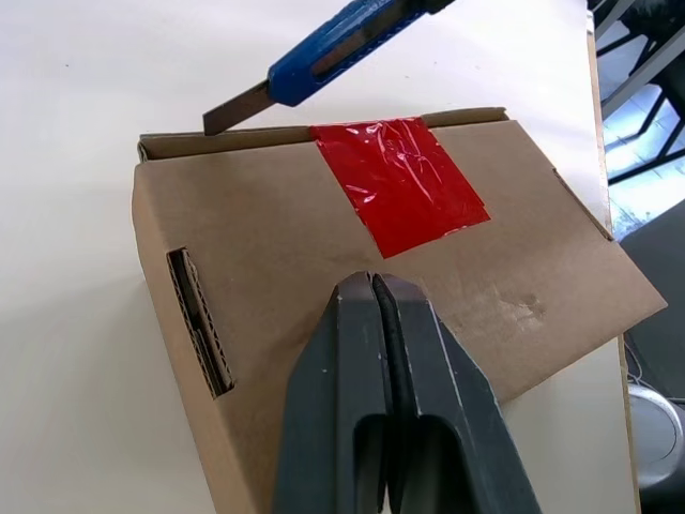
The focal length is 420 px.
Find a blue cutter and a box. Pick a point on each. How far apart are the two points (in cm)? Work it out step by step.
Blue cutter: at (367, 21), depth ≈ 10.2 cm
Box: at (250, 230), depth ≈ 10.7 cm
Offset in the image plane ≈ 5.9 cm
Depth offset = 10.7 - 10.2 = 0.5 cm
Total distance = sqrt(offset in the image plane^2 + depth offset^2) = sqrt(5.9^2 + 0.5^2) = 5.9 cm
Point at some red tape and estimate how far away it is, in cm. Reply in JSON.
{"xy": [405, 187], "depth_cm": 13.3}
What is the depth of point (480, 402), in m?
0.060
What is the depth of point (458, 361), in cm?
6.5
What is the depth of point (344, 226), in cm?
11.7
